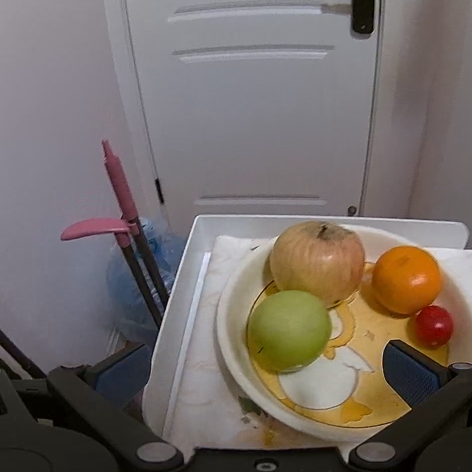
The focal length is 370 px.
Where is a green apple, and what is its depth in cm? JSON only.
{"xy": [289, 328], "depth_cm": 23.3}
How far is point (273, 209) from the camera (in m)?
1.401
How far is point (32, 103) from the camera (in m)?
0.648
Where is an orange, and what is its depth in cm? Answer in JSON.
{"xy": [405, 276], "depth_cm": 27.1}
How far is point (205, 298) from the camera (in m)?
0.307
